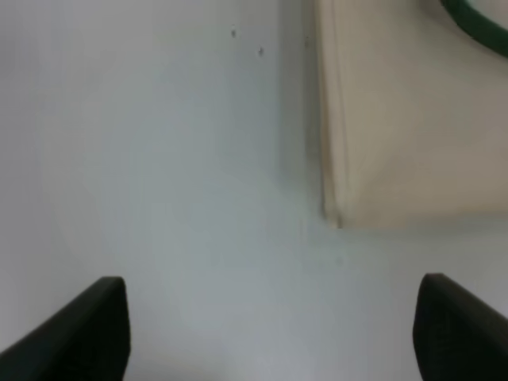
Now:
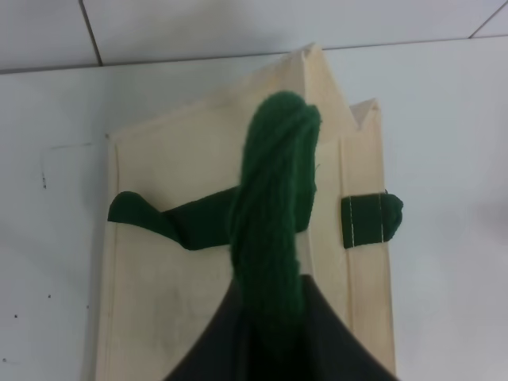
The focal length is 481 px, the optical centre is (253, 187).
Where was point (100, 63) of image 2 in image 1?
out of view
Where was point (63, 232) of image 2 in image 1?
out of view
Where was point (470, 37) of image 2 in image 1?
out of view
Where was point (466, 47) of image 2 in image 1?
out of view
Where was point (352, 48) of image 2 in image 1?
out of view
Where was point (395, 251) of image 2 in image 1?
out of view
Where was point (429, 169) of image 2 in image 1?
out of view
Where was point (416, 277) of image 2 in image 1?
out of view
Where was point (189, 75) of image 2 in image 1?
out of view
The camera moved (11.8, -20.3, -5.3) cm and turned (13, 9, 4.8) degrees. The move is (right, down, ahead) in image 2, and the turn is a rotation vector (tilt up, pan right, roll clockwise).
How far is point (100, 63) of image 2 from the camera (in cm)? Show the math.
Match in image 1: out of view, so can't triangulate
Depth ~ 50.2 cm
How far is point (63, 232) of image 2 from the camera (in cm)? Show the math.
Match in image 1: out of view, so can't triangulate
Depth ~ 46.0 cm
